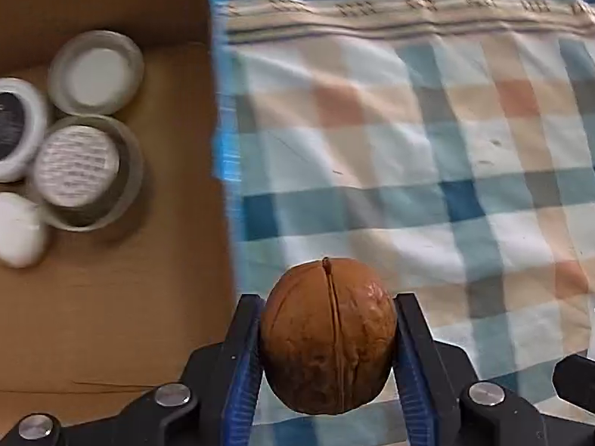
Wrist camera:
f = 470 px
[request] Suppose a laser rangefinder on the camera measures both. Which reflection returns later, the walnut or the black-topped lid?
[reply] The black-topped lid
[request] Should a rope on the open cardboard box @ [201, 95] be pulled leftwards to centre it in the frame?
[reply] No
[request] If the camera pans right, does the round tin @ [95, 72] leave the frame earlier or later than whatever is at the centre right now?
[reply] Earlier
[request] In a mirrored, selfie-style preview of this shot, which way from the walnut is the black-topped lid: right or left?
[reply] Right
[request] Sliding the black-topped lid straight sideways out of the frame, which way is the shorter trip, left or right?
[reply] Left
[request] Which side of the round tin @ [95, 72] would you tap to send it toward the middle of the picture, right or left?
[reply] Left
